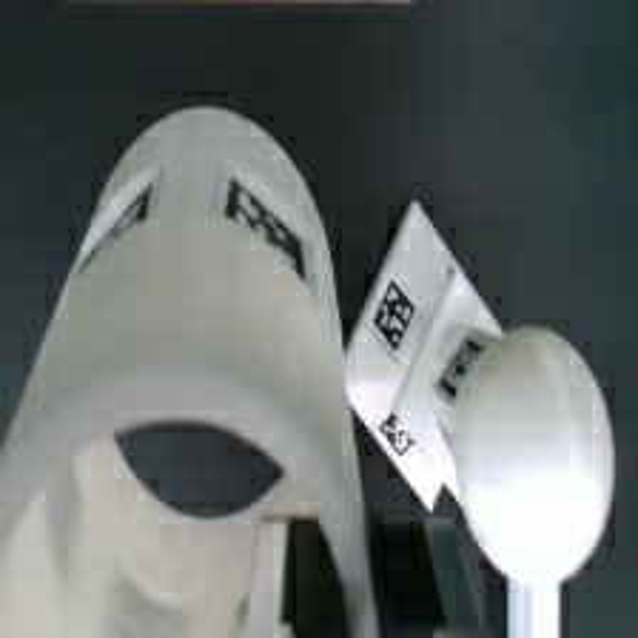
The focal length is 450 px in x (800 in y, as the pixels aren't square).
<question>need distance the surface at (x=78, y=189) to the surface at (x=531, y=115)
Answer in a sentence.</question>
<answer>The 3D distance between the surface at (x=78, y=189) and the surface at (x=531, y=115) comes to 29.5cm.</answer>
<question>need distance the surface at (x=531, y=459) to the surface at (x=511, y=397)
Answer in a sentence.</question>
<answer>The 3D distance between the surface at (x=531, y=459) and the surface at (x=511, y=397) comes to 1.6cm.</answer>
<question>need distance the surface at (x=502, y=212) to the surface at (x=551, y=283)
Answer in a sentence.</question>
<answer>The 3D distance between the surface at (x=502, y=212) and the surface at (x=551, y=283) comes to 4.9cm.</answer>
<question>Estimate the distance from the camera to the surface at (x=551, y=283). Answer in a sentence.</question>
<answer>From the viewpoint of this photo, the surface at (x=551, y=283) is 32.6cm away.</answer>
<question>From this vantage point, how far off is the surface at (x=502, y=212)? Answer in a sentence.</question>
<answer>From the viewpoint of this photo, the surface at (x=502, y=212) is 31.5cm away.</answer>
<question>With the surface at (x=542, y=497) as zero, what's the depth of the surface at (x=531, y=115)? Answer in a sentence.</question>
<answer>Relative to the surface at (x=542, y=497), the surface at (x=531, y=115) is further back by 13.8cm.</answer>
<question>Does the gap between the lens and the surface at (x=78, y=189) exceed 40cm?</question>
<answer>no</answer>
